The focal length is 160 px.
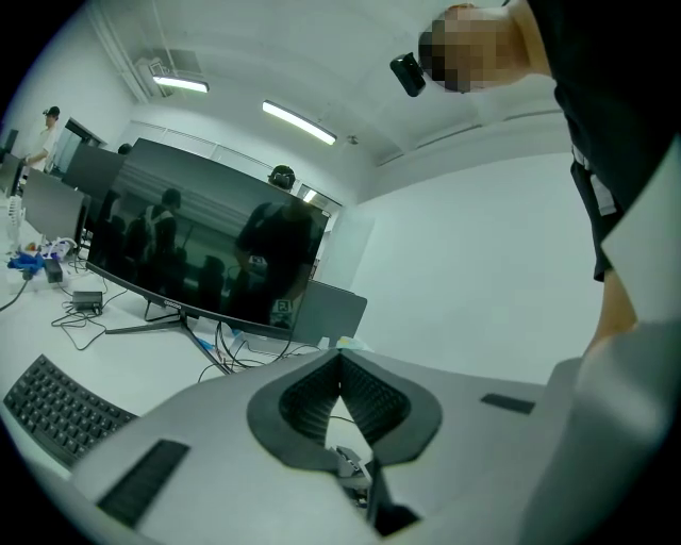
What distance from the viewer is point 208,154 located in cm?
186.1

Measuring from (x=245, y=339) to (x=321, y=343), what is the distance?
27.9cm

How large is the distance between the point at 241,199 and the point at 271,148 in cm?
290.1

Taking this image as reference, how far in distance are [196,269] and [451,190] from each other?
194.2 cm

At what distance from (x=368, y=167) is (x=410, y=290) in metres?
2.833

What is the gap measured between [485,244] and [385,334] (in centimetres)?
119.5

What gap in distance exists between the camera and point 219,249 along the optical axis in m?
0.318

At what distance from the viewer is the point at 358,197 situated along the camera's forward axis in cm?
306.8

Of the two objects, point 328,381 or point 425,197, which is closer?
point 328,381

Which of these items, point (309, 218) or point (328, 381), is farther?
point (309, 218)

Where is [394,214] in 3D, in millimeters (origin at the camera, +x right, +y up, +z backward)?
(722, 754, -2002)

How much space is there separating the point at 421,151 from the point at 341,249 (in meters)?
2.140

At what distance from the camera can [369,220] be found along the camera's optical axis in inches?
97.37

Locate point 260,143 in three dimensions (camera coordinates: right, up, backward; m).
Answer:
(-1.365, 2.204, -2.156)

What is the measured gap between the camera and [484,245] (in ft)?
3.103

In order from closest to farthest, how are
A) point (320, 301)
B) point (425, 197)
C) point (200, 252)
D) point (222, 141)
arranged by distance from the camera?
point (200, 252) < point (320, 301) < point (425, 197) < point (222, 141)

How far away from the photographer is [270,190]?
36.3 centimetres

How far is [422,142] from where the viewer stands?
203.8cm

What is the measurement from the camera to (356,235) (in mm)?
2628

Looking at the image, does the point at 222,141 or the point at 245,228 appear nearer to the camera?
the point at 245,228

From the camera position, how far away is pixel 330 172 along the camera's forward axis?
9.036 feet

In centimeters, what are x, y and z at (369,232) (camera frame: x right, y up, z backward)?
(45.4, 58.7, -236.7)

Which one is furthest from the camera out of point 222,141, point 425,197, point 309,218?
point 222,141
